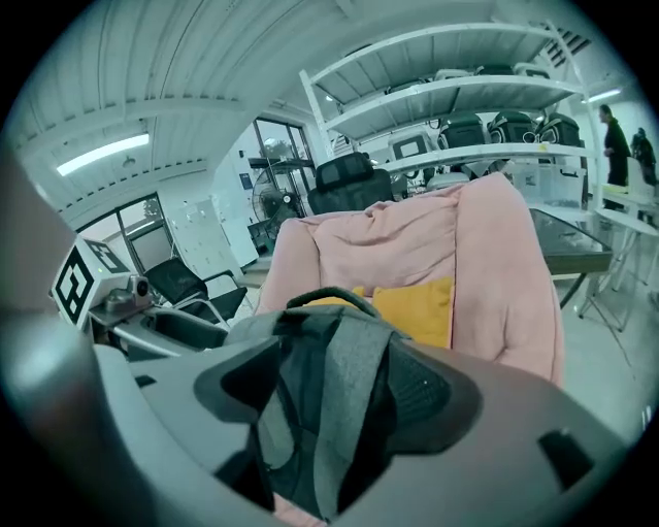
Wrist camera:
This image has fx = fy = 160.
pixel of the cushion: [418, 308]
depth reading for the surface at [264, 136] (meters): 4.1
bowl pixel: not visible
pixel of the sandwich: not in frame
